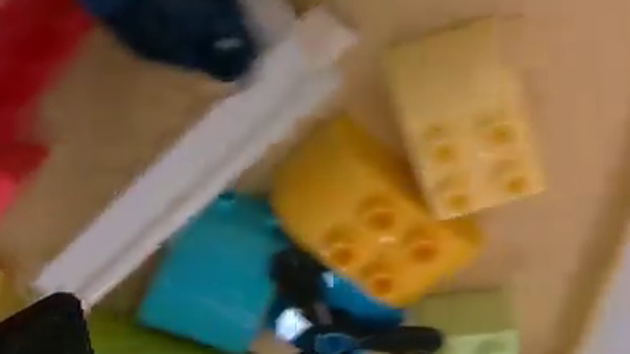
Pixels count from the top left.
depth of the white bar at (195, 158) (inches): 5.7
estimated width of the pale yellow block at (468, 117) (inches): 1.3
the pale yellow block at (468, 117) camera depth (inches): 6.5
the orange-yellow curved block at (370, 211) span across (inches): 1.4
object length the pale yellow block at (468, 117) (inches): 2.0
sensor-to-orange-yellow curved block at (370, 211) distance (inches): 6.9
